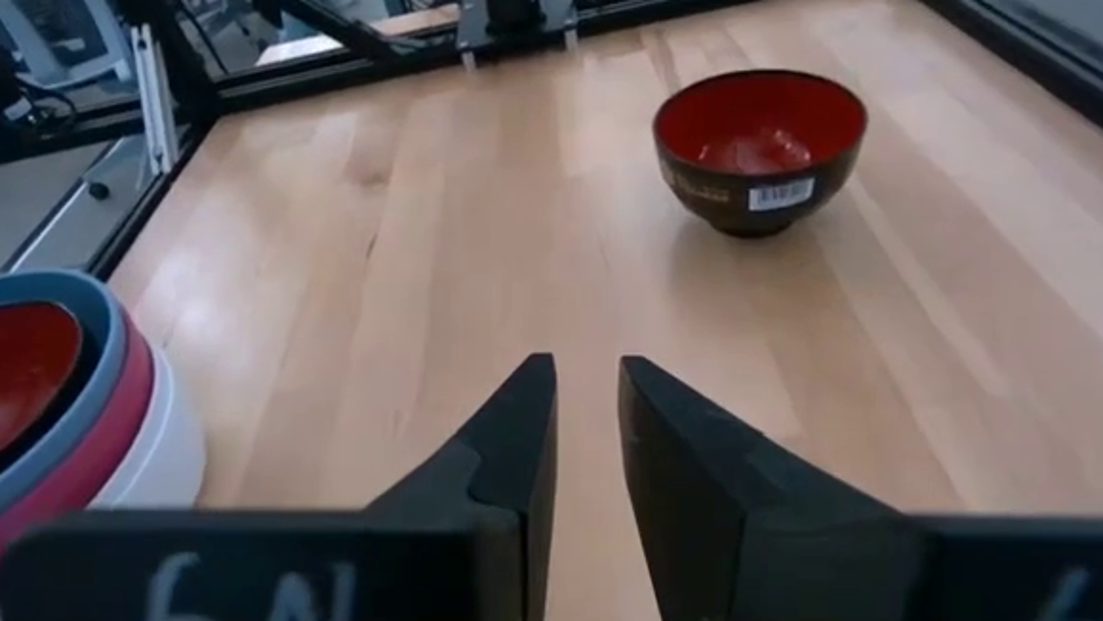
After flipping this image so top swaps with bottom, is the blue bowl at (63, 288) on the right or left?
a: right
b: left
b
Rotating the image by a half turn, which half holds the blue bowl at (63, 288), right or left?
a: right
b: left
a
